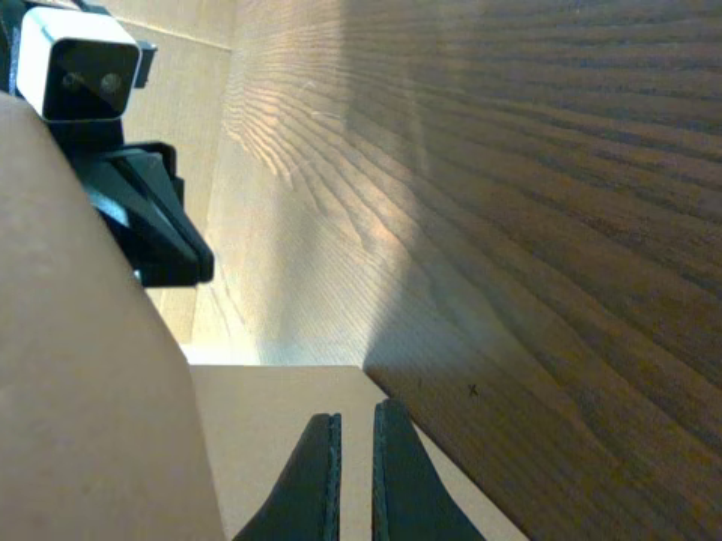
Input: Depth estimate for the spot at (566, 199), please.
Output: 0.161m
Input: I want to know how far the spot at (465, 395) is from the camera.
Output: 0.199m
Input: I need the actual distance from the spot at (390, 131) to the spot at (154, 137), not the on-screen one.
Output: 0.693m
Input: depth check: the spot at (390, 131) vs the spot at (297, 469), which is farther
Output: the spot at (390, 131)
